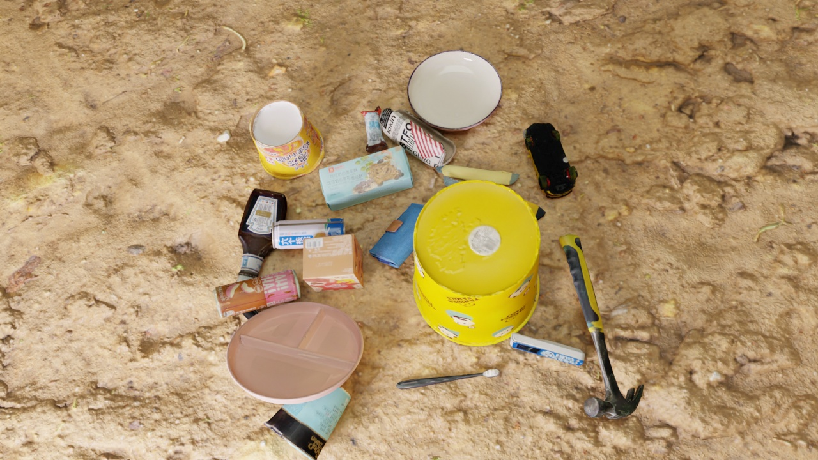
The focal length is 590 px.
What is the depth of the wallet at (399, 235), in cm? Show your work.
Edge pixels: (423, 205), (378, 261)
Actual size ≈ 13.1 cm
Size in pixels = √((423 - 378)² + (261 - 205)²) = 72 px
Depth = focal length · actual size / size in pixels = 590 · 13.1 / 72 = 107.3 cm
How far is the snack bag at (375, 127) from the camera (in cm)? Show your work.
Edge pixels: (369, 111), (377, 151)
Actual size ≈ 8.5 cm
Size in pixels = √((377 - 369)² + (151 - 111)²) = 41 px
Depth = focal length · actual size / size in pixels = 590 · 8.5 / 41 = 122.3 cm
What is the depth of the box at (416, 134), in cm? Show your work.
Edge pixels: (377, 109), (451, 160)
Actual size ≈ 17.8 cm
Size in pixels = √((451 - 377)² + (160 - 109)²) = 90 px
Depth = focal length · actual size / size in pixels = 590 · 17.8 / 90 = 116.7 cm
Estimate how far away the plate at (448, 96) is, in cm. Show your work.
Edge pixels: (406, 90), (502, 90)
Actual size ≈ 19.4 cm
Size in pixels = 502 - 406 = 96 px
Depth = focal length · actual size / size in pixels = 590 · 19.4 / 96 = 119.2 cm
